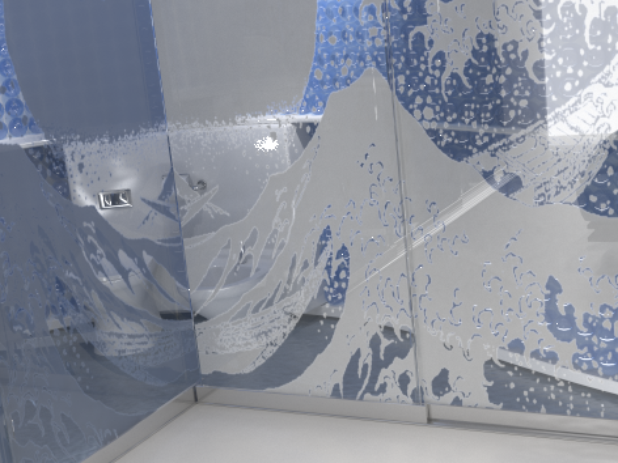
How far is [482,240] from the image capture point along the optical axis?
3.76 m

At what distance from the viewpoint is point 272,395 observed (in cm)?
424

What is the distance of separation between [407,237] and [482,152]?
0.39m

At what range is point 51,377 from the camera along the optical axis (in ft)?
11.9

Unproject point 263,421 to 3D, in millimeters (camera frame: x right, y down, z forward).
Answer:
(-163, 686, 4156)

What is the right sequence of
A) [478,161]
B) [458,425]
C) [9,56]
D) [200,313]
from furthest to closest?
[200,313]
[458,425]
[478,161]
[9,56]

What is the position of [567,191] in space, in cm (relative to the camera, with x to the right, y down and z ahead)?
(78, -12, 361)

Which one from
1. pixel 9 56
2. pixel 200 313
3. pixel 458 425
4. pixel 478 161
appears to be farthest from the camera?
pixel 200 313

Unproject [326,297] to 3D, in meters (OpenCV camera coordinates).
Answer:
(0.06, 0.23, 4.04)

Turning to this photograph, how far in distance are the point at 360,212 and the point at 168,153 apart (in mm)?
791

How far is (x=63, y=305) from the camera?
3686 mm

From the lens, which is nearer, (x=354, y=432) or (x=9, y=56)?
(x=9, y=56)

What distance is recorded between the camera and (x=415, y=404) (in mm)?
3987

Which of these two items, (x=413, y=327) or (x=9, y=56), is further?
(x=413, y=327)

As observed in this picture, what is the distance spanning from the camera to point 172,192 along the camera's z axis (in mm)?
4253

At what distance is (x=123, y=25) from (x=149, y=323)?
105cm

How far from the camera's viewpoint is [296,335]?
4.13m

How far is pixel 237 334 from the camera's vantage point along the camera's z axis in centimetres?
424

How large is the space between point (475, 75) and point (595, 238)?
614 mm

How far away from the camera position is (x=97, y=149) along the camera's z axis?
3850 millimetres

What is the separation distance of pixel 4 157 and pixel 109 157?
0.53m

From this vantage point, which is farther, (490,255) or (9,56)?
(490,255)

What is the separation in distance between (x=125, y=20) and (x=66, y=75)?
0.39 meters
